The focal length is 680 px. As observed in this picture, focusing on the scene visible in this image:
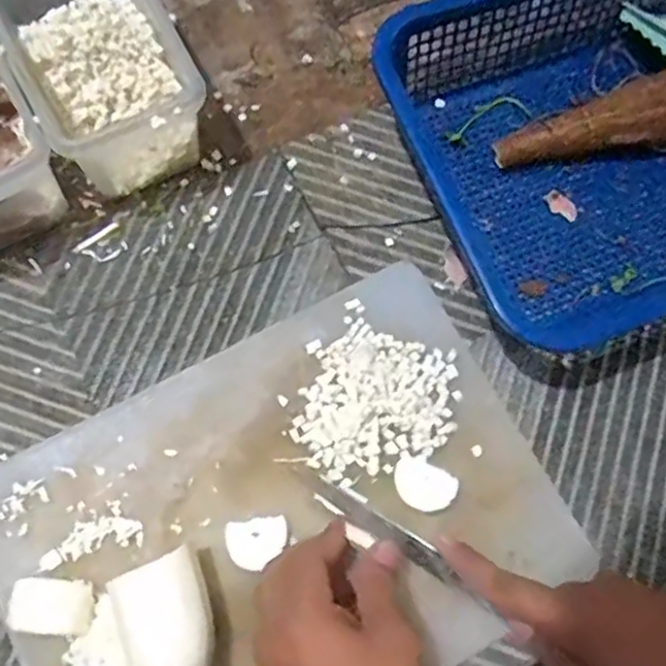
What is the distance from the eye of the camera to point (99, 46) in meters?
0.480

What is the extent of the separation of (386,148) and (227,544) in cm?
31.2

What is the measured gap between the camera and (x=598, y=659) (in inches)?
12.84

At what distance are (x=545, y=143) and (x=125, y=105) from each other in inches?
12.24

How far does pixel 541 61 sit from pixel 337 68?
0.163 meters

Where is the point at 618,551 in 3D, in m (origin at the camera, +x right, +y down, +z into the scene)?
(0.186, 0.142, 0.446)

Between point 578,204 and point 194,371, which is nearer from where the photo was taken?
point 194,371

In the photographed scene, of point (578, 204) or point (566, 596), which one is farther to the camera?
point (578, 204)

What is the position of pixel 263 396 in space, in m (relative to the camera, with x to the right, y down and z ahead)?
(-0.047, 0.043, 0.466)

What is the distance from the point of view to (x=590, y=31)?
0.540 m

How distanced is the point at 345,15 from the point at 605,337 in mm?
343

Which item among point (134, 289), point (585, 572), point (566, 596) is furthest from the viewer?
point (134, 289)

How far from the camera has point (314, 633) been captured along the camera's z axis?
34.8 cm

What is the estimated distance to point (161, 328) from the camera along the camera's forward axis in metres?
0.484

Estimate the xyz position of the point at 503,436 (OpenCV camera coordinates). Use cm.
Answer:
(11.6, 7.0, 46.3)

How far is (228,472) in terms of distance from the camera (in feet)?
1.487

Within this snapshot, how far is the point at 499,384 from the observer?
47.7 centimetres

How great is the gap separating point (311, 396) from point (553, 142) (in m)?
0.259

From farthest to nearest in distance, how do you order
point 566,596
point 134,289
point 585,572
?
point 134,289, point 585,572, point 566,596

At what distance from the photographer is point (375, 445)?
0.456m

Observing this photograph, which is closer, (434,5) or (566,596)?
(566,596)

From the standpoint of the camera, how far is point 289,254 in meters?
0.505

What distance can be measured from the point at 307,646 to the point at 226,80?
42.4cm
